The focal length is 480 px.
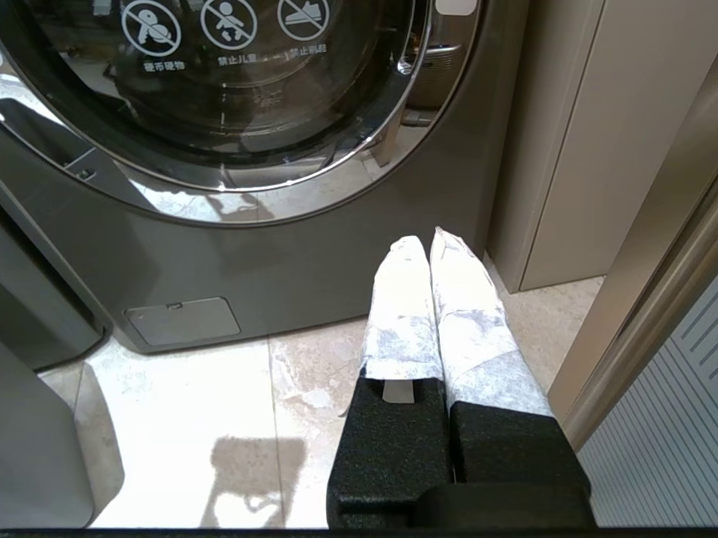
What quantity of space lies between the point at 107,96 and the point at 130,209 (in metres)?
0.149

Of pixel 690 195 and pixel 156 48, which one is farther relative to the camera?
pixel 156 48

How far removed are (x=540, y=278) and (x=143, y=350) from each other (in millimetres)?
737

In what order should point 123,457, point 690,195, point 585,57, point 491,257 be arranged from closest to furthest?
point 690,195, point 585,57, point 123,457, point 491,257

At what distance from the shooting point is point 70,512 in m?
0.676

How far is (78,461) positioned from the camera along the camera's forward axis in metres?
0.747

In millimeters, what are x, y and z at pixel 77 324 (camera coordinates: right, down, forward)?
(-483, 96, 853)

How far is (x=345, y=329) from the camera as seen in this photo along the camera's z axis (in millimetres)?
905

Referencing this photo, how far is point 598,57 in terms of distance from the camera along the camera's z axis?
1.829 ft

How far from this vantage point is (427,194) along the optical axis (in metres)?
0.703

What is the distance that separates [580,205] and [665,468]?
1.485 feet

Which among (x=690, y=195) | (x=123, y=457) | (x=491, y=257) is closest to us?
(x=690, y=195)

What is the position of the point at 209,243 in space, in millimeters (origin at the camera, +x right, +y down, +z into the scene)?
(-212, -36, 699)

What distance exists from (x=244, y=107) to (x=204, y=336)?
0.448 m

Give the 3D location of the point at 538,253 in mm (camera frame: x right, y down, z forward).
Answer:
(318, -27, 830)

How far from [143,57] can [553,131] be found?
50.7 centimetres

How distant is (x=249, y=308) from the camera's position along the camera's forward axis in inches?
32.30

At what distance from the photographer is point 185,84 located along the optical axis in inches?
20.95

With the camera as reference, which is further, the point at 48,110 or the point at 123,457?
the point at 123,457

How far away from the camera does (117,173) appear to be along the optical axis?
581 millimetres

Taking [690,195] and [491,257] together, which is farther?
[491,257]

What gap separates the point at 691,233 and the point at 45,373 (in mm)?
998

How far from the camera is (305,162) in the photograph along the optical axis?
61.5 cm
